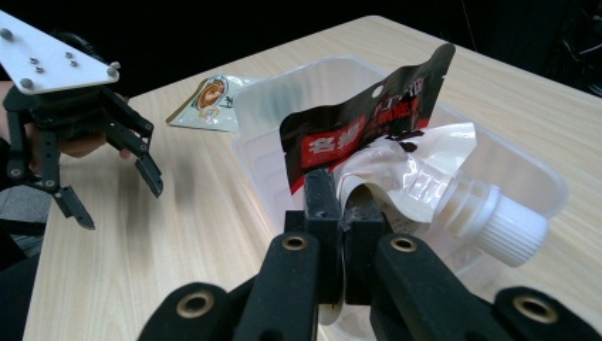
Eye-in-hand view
Query: Locate the tub and estimate the distance from the camera (cm).
Result: (554, 186), 16.4 cm
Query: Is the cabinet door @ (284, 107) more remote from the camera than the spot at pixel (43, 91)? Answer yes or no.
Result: No cabinet door visible.
Query: Depth reading at the spot at pixel (244, 147)?
Result: 27.9 cm.
